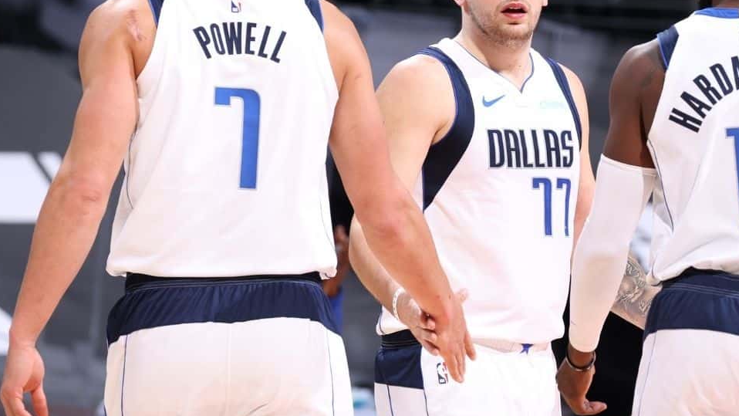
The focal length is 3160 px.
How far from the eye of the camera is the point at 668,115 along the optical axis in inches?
324

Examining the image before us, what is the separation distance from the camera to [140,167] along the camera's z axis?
24.9 feet

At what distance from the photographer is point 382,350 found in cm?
947

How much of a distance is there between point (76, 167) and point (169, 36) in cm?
40

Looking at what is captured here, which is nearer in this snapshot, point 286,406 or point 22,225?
point 286,406

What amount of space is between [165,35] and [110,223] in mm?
9963

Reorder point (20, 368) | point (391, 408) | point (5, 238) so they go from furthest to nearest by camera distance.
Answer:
1. point (5, 238)
2. point (391, 408)
3. point (20, 368)

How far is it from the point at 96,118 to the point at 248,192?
1.38ft

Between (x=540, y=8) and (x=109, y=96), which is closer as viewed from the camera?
(x=109, y=96)

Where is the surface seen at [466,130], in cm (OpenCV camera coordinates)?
(28, -23, 924)

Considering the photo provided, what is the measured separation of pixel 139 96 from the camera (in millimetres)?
7576

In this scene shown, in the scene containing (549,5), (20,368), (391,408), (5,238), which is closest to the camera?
(20,368)

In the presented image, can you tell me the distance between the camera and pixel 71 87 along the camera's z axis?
17613mm

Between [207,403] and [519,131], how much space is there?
2.21 meters

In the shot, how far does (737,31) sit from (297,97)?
130 centimetres

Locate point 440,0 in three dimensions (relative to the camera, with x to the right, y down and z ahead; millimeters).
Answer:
(442, -1298, 19754)

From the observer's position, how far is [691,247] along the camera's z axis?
8192mm

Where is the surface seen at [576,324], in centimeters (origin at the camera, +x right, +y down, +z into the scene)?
(61, 34, 927)

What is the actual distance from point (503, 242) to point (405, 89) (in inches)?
22.4

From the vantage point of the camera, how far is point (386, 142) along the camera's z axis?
8198 millimetres

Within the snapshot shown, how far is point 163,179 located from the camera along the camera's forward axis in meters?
7.51

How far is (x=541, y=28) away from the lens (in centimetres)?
1952

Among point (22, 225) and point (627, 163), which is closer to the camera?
point (627, 163)
